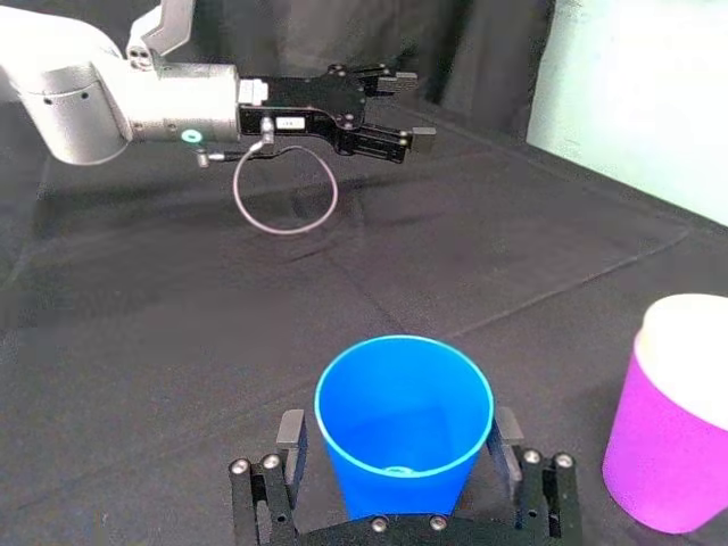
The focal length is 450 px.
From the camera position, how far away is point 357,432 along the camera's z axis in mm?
202

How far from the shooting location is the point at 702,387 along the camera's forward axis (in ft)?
0.504

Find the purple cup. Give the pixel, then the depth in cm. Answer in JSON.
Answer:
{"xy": [671, 443], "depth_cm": 16.6}

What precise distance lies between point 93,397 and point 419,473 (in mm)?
222

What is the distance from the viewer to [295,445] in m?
0.159

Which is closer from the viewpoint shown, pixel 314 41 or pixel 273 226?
pixel 273 226

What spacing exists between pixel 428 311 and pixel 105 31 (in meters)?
0.682

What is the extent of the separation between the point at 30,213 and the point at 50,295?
175 millimetres

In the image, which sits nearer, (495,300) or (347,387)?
(347,387)

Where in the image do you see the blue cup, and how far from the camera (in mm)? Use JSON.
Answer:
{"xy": [399, 421], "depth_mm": 208}

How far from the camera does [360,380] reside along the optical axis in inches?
7.45

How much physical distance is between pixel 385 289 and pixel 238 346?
4.63 inches

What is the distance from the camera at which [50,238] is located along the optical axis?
1.377 ft

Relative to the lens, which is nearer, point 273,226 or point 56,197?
point 273,226

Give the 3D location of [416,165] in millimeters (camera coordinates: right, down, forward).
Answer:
(60, -142, 553)

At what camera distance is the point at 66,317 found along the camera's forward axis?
12.85 inches

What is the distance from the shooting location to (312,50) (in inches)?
28.95

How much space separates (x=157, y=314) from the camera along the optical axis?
0.328 meters

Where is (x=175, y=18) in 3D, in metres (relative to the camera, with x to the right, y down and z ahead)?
(-0.121, -0.164, 0.278)
